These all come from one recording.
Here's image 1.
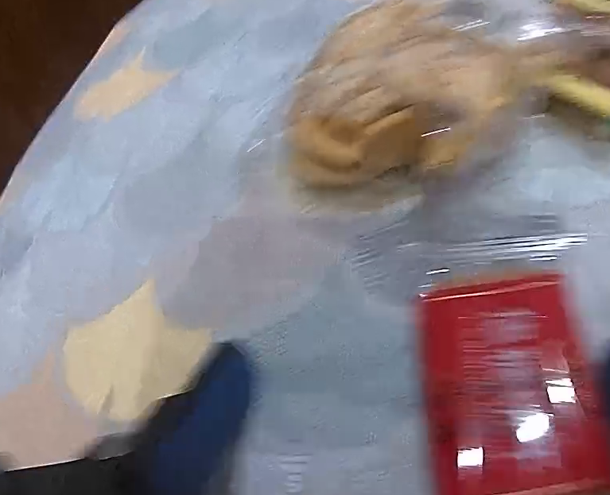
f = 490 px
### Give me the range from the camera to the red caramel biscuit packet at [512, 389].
8.8cm or so.

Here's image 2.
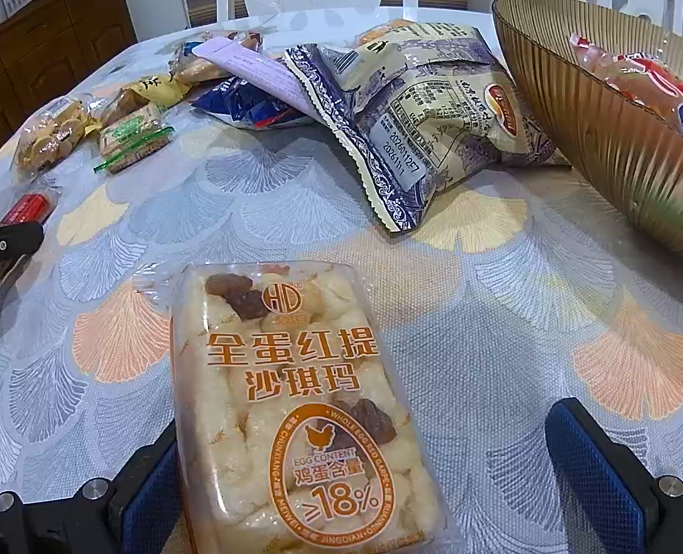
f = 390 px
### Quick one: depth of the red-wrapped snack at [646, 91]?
Maybe 13.5cm.

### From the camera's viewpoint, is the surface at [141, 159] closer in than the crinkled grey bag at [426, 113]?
Nope.

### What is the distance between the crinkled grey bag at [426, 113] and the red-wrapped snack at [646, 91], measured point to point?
Around 12.4cm.

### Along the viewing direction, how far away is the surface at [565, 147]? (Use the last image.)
Estimated at 13.6cm.

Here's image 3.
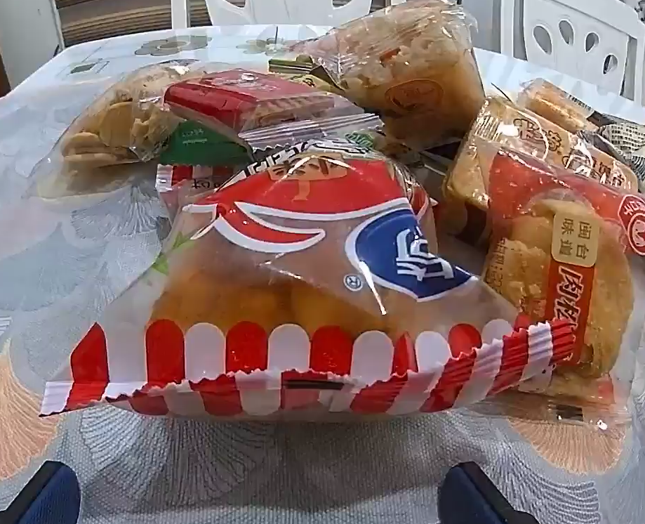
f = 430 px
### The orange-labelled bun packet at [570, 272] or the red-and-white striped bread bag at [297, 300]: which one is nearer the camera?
The red-and-white striped bread bag sits closer.

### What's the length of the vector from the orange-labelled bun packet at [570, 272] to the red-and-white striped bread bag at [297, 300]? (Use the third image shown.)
Estimated: 8.2cm.

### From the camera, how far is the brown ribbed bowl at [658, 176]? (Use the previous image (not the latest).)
It's roughly 9.2cm from the lens.

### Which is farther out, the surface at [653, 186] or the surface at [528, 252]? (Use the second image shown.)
I'd go with the surface at [528, 252].

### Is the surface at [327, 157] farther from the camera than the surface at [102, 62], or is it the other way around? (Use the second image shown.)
The surface at [102, 62] is the farther one.

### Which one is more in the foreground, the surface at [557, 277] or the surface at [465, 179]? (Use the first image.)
Should be the surface at [557, 277].

